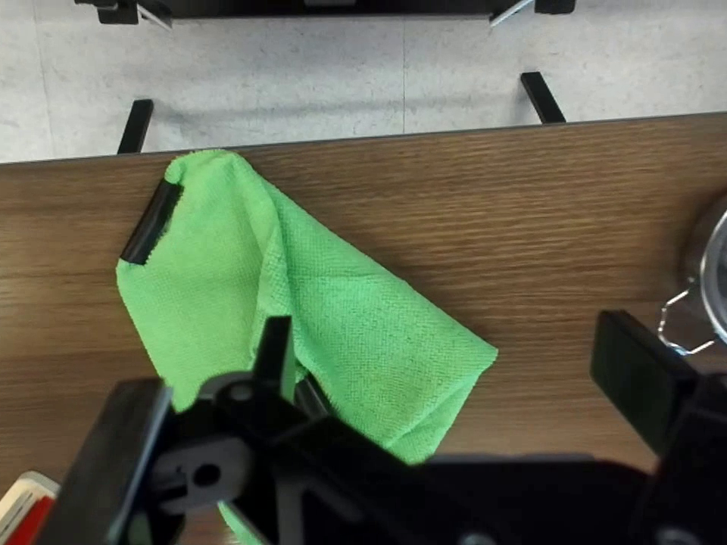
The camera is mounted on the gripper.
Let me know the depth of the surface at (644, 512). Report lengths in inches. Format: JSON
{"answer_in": 3.4}
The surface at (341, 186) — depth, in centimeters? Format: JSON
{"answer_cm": 29.0}
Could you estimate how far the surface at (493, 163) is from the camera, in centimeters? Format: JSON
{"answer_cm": 29.0}
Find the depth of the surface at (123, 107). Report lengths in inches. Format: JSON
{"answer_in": 38.2}
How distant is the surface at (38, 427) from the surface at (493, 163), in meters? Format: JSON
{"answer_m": 0.297}
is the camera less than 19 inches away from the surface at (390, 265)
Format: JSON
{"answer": true}
